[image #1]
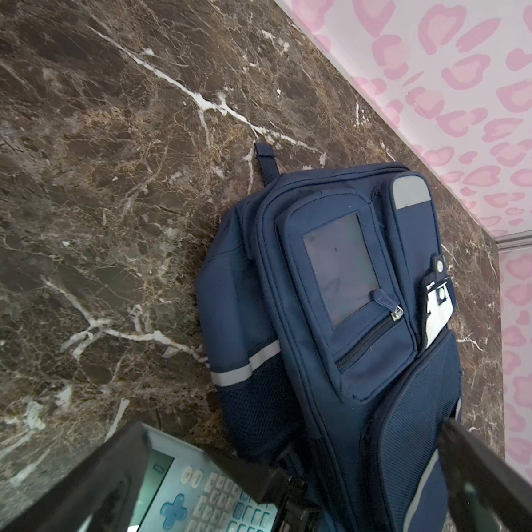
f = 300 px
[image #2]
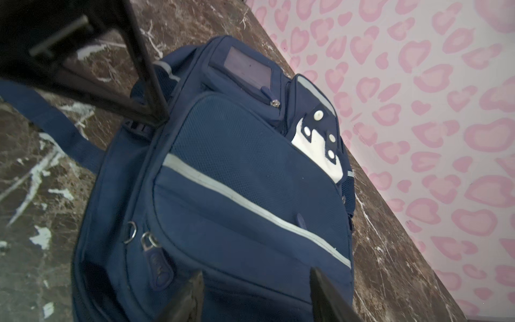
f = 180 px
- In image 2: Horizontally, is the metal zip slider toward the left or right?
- Left
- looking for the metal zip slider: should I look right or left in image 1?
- Right
